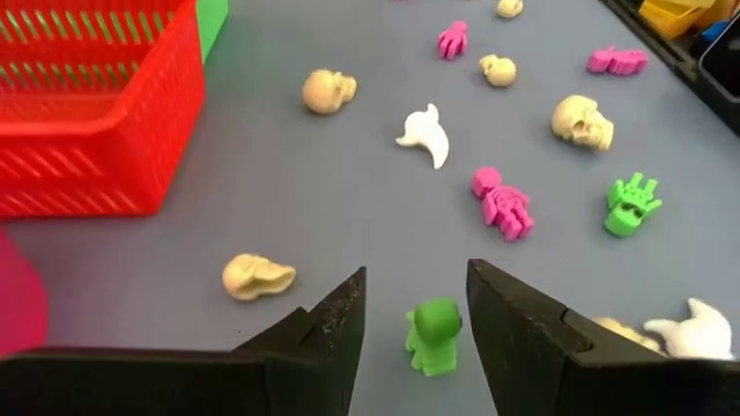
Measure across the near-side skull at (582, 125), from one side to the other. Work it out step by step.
Actual span: about 2.3 cm
Edges: (576, 144), (591, 100)
Apparent span = sqrt((591 - 576)^2 + (144 - 100)^2) = 46 px
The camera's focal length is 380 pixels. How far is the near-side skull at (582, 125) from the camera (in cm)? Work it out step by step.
Distance = focal length * actual span / apparent span = 380 * 2.3 / 46 = 19.0 cm
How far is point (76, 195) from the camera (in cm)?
14.3
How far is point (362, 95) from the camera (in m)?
0.222
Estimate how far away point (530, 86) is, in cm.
23.3
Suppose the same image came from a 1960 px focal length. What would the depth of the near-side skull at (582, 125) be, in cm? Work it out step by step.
Distance = focal length * actual span / apparent span = 1960 * 2.3 / 46 = 98.0 cm
